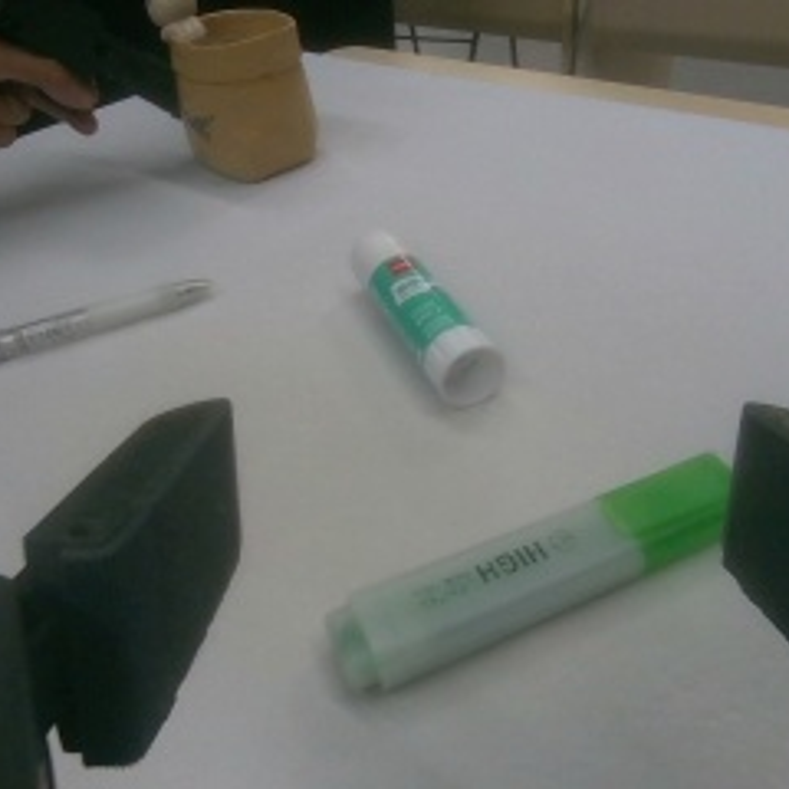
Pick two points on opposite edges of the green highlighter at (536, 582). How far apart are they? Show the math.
True size ~ 2.4 cm
Edges: (513, 530), (553, 617)
Size in the image = sqrt((553 - 513)**2 + (617 - 530)**2) = 96 px
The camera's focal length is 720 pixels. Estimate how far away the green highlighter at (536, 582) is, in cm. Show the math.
Distance = focal length * true size / size in the image = 720 * 2.4 / 96 = 18.0 cm
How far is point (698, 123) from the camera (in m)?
0.436
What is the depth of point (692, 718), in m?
0.165
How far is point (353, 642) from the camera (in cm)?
17.1
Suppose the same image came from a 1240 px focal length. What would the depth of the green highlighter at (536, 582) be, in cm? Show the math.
Distance = focal length * true size / size in the image = 1240 * 2.4 / 96 = 31.0 cm
